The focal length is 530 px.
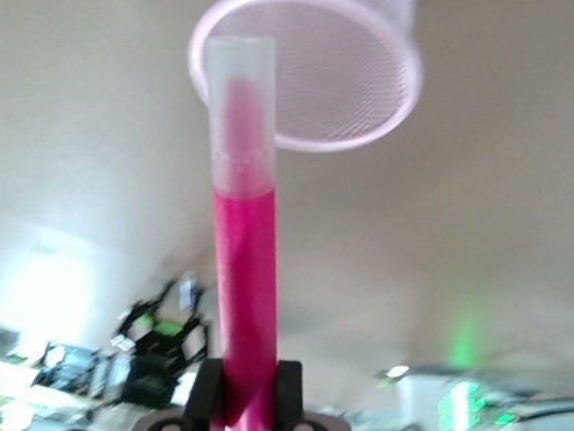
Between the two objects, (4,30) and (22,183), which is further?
(22,183)

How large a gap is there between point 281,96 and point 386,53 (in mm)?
56

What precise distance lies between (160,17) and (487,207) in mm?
295

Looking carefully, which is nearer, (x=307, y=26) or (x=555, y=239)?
(x=307, y=26)

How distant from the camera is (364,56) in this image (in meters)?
0.232

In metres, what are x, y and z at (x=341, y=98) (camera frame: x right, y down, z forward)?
(0.025, -0.053, 0.239)

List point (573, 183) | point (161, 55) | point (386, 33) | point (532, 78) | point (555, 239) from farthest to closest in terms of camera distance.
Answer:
point (555, 239) > point (573, 183) > point (161, 55) > point (532, 78) > point (386, 33)

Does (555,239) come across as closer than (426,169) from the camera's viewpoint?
No

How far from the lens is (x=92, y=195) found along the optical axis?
557 mm

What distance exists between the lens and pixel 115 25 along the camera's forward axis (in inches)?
13.07

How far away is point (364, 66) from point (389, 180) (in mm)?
207

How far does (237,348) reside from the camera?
0.140 meters

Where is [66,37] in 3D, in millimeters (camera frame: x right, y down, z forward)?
(-148, -120, 350)

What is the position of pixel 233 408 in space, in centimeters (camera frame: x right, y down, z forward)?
(-1.5, 5.3, 14.7)

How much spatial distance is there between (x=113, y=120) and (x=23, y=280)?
609 millimetres

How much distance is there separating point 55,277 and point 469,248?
2.150 feet

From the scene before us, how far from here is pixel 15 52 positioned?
374 millimetres

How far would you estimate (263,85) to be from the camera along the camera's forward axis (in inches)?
4.55

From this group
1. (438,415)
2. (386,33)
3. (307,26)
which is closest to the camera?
(386,33)

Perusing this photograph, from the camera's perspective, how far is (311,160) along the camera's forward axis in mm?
425

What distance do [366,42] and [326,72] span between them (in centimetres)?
2.3

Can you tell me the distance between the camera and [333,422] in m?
0.130

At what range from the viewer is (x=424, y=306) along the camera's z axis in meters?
0.659
